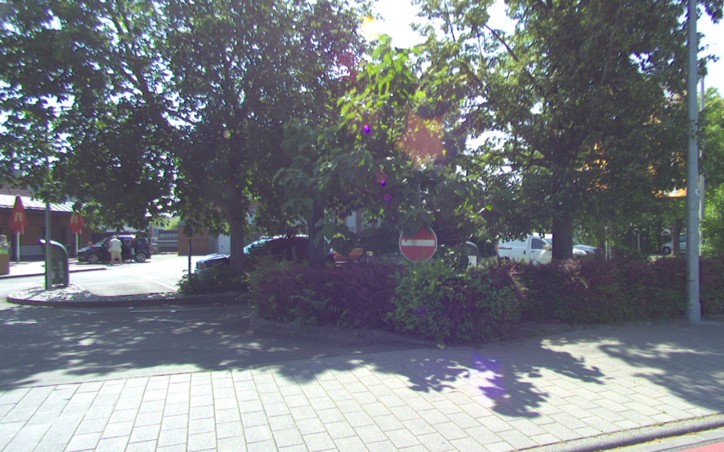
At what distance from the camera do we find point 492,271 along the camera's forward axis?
6.69 meters

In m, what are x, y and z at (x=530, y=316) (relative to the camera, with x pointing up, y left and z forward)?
(-1.39, -2.67, 7.61)

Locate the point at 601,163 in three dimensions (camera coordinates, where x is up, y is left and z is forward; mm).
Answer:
(1109, -4374, 8772)

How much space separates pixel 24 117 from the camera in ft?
45.2

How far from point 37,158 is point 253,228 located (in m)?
6.24

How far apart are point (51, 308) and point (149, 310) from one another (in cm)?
275

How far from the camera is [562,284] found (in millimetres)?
7308

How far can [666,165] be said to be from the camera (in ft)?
29.6

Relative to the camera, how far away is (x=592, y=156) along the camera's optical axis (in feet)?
28.3

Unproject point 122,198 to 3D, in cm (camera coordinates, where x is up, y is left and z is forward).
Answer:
(70, 636, 1368)

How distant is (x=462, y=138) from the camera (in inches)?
317

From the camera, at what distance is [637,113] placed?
802 centimetres

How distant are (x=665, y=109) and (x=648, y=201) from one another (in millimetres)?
2124

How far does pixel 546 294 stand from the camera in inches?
295

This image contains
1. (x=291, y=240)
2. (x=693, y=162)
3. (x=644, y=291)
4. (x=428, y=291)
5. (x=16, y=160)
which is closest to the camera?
(x=428, y=291)

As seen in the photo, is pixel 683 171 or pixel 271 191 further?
pixel 271 191

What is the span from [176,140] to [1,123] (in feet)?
12.5

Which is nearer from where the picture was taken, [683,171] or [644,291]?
[644,291]

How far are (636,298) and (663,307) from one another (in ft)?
1.92

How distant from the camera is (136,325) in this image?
29.7 ft

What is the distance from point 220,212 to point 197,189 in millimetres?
3402

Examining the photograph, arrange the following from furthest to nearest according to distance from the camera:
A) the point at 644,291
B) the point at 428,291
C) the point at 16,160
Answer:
1. the point at 16,160
2. the point at 644,291
3. the point at 428,291

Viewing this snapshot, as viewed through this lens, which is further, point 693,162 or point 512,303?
point 693,162
